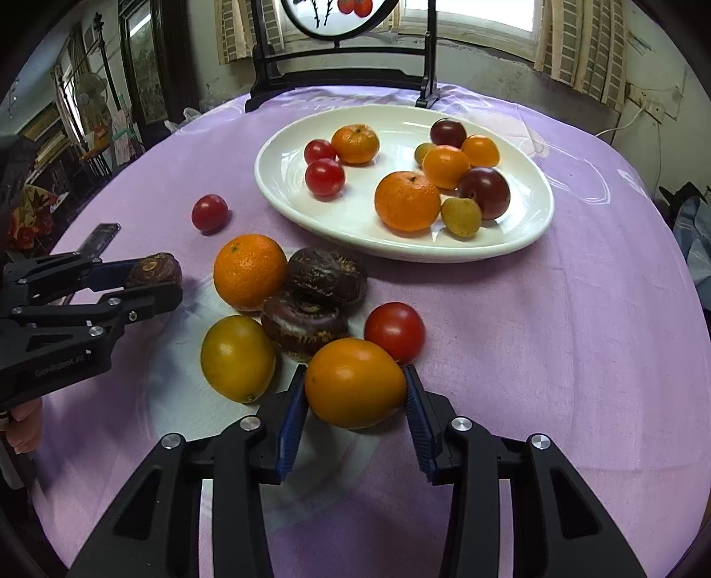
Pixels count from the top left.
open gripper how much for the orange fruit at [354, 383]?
Best guess: 3.7 centimetres.

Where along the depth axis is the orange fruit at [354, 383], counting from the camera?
Depth: 9.3 centimetres.

